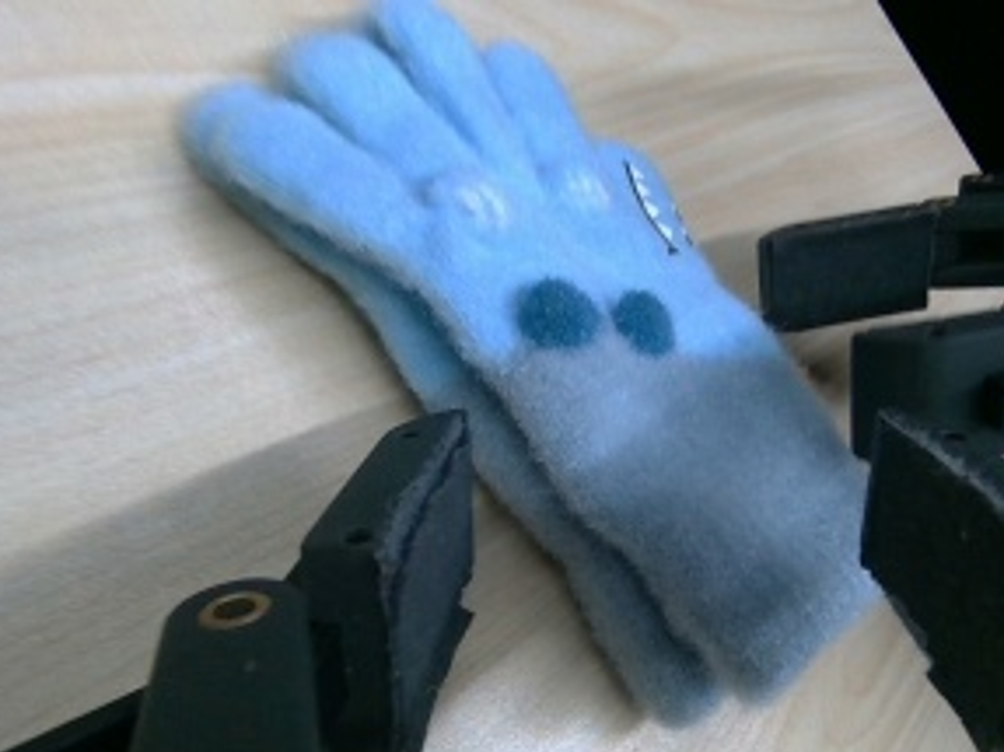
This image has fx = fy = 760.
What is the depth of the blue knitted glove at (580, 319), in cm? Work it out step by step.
True size ~ 11.3 cm
Opposite edges: (305, 46), (866, 602)
Size in pixels = sqrt((866 - 305)**2 + (602 - 46)**2) = 790 px
Distance from the camera = focal length * true size / size in pixels = 760 * 11.3 / 790 = 10.9 cm
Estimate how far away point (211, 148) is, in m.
0.109
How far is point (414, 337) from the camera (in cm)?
9.8
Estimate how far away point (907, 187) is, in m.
0.303
